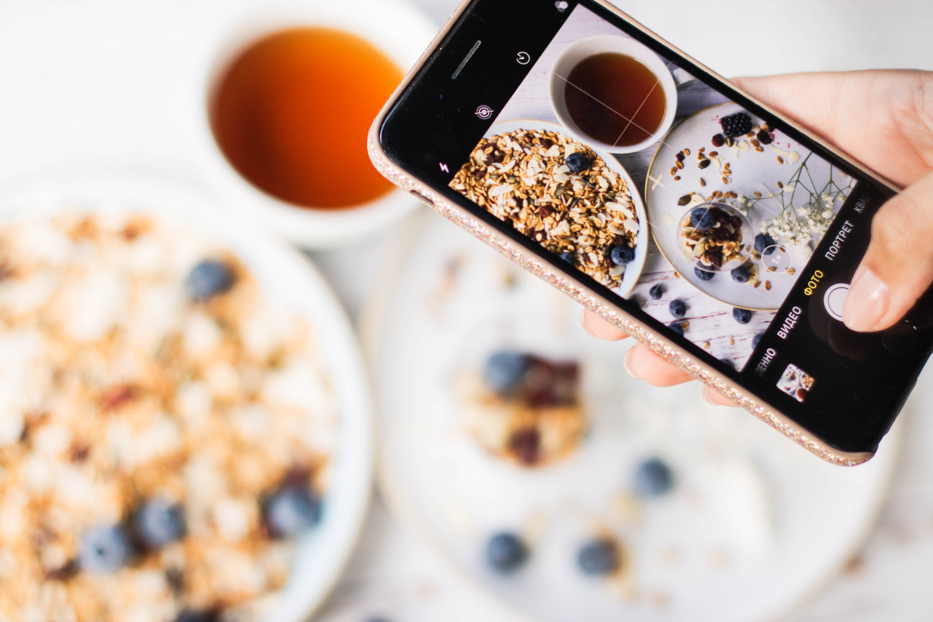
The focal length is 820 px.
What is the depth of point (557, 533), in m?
0.235
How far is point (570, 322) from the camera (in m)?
0.243
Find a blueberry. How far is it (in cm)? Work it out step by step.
Position in the image: (292, 510)
Edge pixels: (266, 524), (316, 497)
Apparent size = sqrt((316 - 266)**2 + (524 - 497)**2) = 57 px
Real size ~ 1.5 cm
Distance from the camera = focal length * real size / apparent size = 820 * 1.5 / 57 = 21.6 cm
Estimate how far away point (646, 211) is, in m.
0.172
